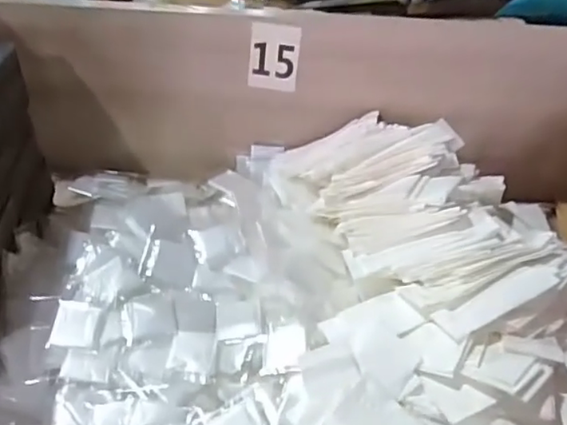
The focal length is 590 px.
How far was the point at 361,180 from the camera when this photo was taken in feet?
1.836

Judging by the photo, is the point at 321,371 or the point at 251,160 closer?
the point at 321,371

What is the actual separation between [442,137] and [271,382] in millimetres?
277

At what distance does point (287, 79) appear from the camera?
61.7cm

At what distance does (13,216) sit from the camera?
0.542 meters

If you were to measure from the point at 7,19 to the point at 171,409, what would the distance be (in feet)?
1.383

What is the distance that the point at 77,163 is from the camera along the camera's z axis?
0.724 metres

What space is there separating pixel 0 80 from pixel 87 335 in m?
0.235

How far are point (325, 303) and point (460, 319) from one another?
0.389ft

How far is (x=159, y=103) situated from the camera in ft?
2.197

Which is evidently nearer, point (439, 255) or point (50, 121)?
point (439, 255)

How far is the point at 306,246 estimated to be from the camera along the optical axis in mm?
569

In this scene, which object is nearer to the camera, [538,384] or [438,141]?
[538,384]

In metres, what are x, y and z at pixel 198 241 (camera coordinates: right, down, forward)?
(-0.081, 0.028, 0.561)

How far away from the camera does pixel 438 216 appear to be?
511 millimetres

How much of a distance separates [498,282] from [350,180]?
16.7 cm

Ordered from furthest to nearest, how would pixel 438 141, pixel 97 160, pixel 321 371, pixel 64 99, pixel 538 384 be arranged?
pixel 97 160 → pixel 64 99 → pixel 438 141 → pixel 321 371 → pixel 538 384

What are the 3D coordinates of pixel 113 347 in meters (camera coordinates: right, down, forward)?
(-0.138, 0.110, 0.478)

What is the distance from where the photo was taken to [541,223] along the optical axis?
2.023ft

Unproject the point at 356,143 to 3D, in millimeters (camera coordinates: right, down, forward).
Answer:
(74, -70, 598)

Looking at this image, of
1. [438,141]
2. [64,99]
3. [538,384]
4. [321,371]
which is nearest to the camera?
[538,384]

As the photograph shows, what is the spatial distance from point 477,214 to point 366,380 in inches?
7.32

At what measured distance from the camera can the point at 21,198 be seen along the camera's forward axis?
0.563 m
